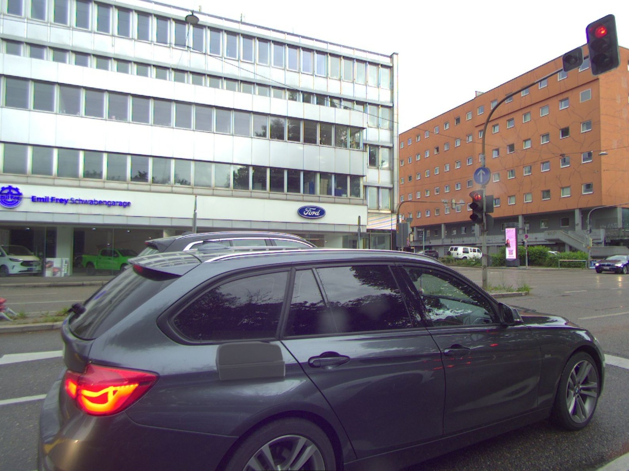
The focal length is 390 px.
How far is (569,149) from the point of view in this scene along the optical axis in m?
53.8

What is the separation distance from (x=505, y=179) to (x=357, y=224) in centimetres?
4723

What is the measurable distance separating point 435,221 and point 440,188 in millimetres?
7045

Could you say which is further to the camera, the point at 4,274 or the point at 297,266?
the point at 4,274

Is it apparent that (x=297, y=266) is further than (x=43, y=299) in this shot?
No

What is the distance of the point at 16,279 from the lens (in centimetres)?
1728

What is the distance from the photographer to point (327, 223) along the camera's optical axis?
2785cm

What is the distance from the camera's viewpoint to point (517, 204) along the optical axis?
6079cm

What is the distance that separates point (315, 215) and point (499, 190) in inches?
1864

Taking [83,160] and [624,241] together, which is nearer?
[83,160]

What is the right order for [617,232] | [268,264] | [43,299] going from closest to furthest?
1. [268,264]
2. [43,299]
3. [617,232]

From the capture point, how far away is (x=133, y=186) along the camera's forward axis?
22701mm

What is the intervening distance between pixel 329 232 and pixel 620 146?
45.8 m

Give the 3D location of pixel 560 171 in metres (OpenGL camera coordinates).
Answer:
(33.97, 8.54, -54.83)

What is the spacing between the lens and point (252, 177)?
96.9 ft

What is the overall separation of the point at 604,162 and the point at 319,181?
43.8 meters

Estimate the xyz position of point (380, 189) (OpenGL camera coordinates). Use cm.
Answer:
(608, 405, -3603)

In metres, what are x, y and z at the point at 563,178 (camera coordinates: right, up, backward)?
(34.07, 7.49, -54.26)

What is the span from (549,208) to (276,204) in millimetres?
47701

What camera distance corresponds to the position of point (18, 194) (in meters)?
20.3

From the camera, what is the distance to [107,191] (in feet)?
72.4

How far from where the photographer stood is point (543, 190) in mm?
57226

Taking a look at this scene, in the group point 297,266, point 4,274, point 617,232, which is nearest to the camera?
point 297,266
